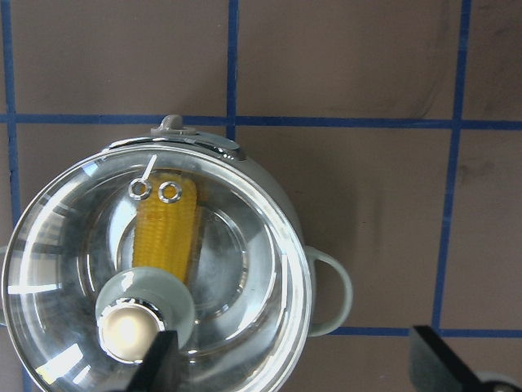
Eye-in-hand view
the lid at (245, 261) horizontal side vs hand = Left
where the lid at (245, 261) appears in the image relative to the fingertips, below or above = Above
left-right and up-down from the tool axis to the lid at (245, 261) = Left 0.030 metres / down 0.029 metres
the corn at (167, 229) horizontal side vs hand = Left
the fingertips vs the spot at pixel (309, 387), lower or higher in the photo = Higher
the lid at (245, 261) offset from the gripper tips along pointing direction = 0.223 metres
